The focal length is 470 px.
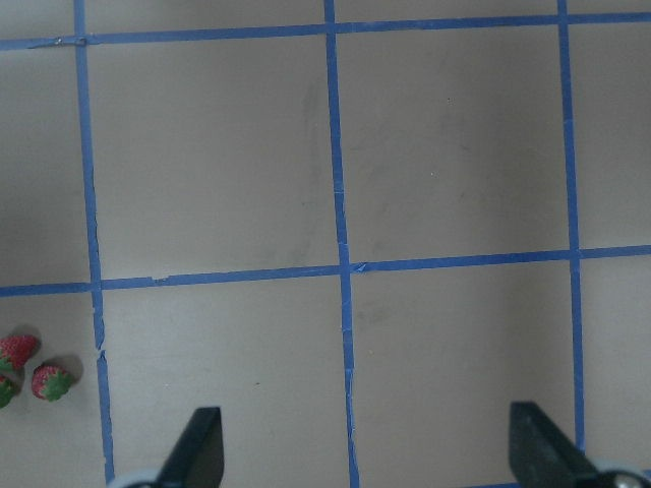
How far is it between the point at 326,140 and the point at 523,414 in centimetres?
36.5

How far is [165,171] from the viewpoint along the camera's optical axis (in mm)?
457

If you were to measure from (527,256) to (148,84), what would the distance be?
1.344 ft

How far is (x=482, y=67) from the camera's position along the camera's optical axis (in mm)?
466

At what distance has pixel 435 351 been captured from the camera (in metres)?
0.47

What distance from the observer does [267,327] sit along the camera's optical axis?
0.47m

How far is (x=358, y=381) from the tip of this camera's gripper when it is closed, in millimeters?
322

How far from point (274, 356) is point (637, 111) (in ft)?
1.45

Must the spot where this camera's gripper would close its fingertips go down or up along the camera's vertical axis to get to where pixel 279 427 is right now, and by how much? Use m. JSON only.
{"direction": "down", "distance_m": 0.124}

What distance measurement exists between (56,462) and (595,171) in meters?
0.61

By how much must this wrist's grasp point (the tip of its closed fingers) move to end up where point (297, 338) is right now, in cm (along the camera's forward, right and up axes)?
(30.8, -4.1, -3.4)

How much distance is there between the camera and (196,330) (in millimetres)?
464

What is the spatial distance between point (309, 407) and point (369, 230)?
0.612 ft

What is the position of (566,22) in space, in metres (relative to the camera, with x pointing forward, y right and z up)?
(0.468, 0.238, 0.222)

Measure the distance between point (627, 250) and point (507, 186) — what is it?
14.1cm

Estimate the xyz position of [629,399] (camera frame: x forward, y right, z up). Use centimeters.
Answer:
(48.5, 31.2, -15.8)

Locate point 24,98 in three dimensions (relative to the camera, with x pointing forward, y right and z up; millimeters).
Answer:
(449, -288, 141)

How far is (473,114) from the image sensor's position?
1.535ft

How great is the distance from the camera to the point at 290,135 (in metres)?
0.46

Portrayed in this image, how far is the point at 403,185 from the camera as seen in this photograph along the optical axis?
468mm

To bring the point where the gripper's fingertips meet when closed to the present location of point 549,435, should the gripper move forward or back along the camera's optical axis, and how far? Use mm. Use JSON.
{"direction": "back", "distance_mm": 38}

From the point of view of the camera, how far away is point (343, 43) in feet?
1.51
